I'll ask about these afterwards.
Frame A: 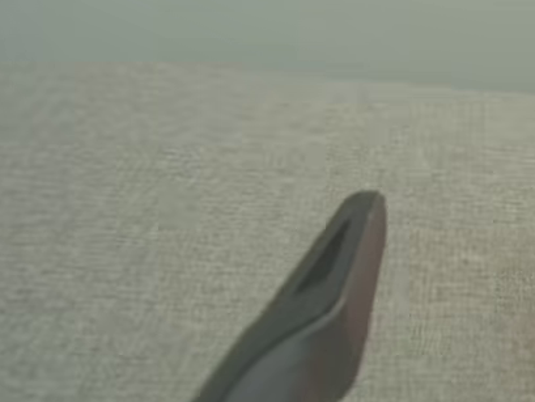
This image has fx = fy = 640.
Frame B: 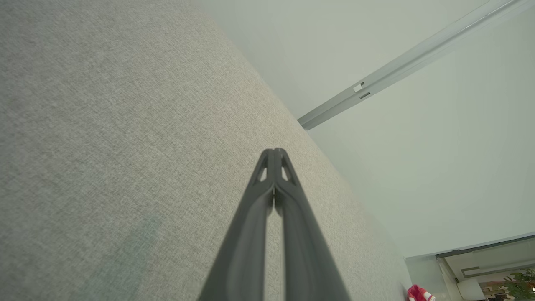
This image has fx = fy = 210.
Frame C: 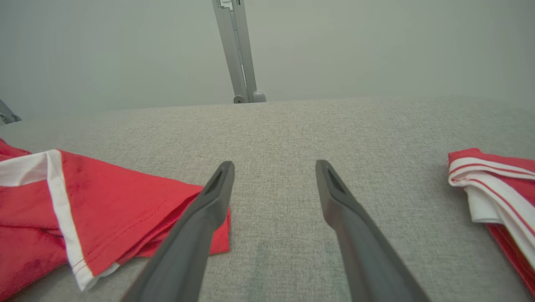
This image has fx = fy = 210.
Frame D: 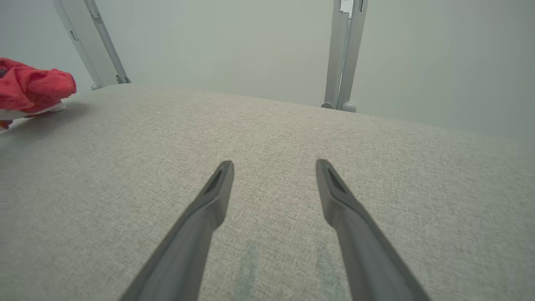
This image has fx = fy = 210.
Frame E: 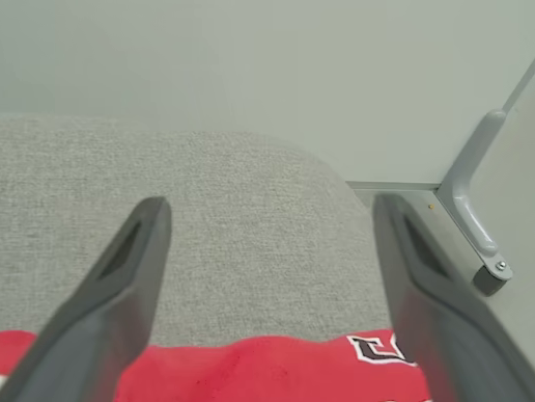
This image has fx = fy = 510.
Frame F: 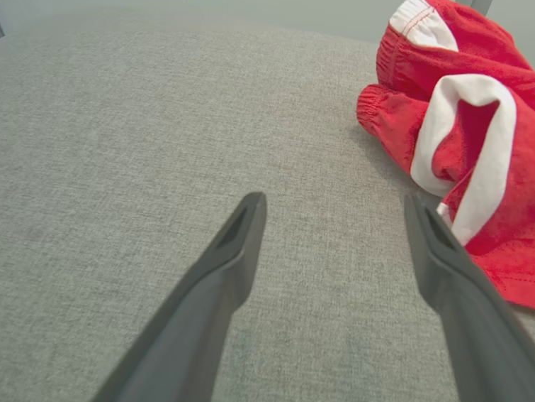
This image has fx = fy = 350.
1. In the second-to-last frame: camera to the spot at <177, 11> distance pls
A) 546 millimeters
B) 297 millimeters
A) 546 millimeters
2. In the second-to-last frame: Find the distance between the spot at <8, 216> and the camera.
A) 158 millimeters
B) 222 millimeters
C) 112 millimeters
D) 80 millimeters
B) 222 millimeters
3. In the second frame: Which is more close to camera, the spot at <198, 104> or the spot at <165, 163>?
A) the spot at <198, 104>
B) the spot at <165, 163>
B) the spot at <165, 163>
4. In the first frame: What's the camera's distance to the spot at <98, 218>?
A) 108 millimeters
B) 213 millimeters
B) 213 millimeters
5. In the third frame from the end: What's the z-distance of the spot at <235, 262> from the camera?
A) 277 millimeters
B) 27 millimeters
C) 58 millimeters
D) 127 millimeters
D) 127 millimeters
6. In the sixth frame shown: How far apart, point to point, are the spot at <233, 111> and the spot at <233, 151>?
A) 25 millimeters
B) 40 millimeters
B) 40 millimeters
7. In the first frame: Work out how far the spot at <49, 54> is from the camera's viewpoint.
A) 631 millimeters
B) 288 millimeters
A) 631 millimeters
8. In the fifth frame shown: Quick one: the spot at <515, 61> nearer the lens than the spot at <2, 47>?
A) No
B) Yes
A) No
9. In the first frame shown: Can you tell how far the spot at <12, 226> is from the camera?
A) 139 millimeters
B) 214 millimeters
B) 214 millimeters
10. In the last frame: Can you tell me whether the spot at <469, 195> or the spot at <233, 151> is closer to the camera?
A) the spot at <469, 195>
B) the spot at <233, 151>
A) the spot at <469, 195>
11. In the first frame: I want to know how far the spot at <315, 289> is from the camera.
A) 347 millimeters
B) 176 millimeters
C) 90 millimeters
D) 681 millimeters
C) 90 millimeters
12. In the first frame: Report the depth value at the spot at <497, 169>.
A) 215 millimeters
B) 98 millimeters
A) 215 millimeters
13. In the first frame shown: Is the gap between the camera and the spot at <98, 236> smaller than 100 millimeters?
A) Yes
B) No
B) No
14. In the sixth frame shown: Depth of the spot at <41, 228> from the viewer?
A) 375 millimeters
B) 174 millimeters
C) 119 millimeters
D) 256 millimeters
B) 174 millimeters
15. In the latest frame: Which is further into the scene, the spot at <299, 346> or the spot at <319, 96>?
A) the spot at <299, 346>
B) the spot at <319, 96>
B) the spot at <319, 96>
